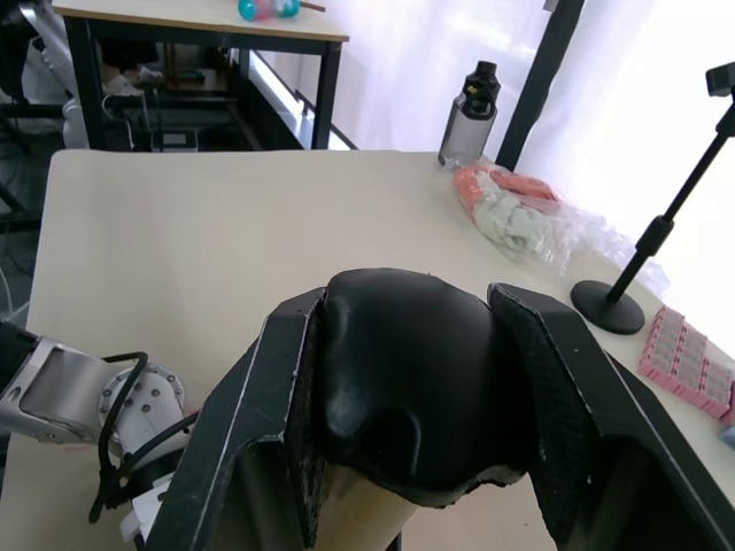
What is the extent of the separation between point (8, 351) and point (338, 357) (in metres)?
0.312

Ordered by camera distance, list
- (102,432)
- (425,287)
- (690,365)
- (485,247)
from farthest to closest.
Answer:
(485,247)
(690,365)
(102,432)
(425,287)

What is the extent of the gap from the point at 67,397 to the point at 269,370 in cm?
29.8

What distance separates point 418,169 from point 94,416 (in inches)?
28.10

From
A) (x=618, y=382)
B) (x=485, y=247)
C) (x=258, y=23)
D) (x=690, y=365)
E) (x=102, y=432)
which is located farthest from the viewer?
(x=258, y=23)

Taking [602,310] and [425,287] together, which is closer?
[425,287]

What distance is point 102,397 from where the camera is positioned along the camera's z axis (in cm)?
30.2

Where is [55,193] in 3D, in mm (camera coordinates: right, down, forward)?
(-434, -106, 610)

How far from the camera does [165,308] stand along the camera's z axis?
48.8 centimetres

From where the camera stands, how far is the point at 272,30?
1349 mm

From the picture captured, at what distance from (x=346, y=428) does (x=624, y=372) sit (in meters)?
0.042

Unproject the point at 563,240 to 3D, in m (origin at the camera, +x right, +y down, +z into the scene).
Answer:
(0.279, -0.043, 0.647)

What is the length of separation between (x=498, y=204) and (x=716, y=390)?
1.217ft

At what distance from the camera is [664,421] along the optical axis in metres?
0.060

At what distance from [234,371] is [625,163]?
952 mm

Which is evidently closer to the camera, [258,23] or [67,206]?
[67,206]

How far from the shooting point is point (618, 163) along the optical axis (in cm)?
85.7

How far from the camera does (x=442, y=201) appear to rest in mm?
796

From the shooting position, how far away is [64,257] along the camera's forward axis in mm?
518

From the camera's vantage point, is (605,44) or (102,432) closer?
(102,432)

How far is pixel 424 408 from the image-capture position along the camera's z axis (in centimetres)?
6.8

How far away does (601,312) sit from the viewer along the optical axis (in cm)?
60.9

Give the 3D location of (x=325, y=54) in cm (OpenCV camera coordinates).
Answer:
(-15.0, -72.2, 149.4)
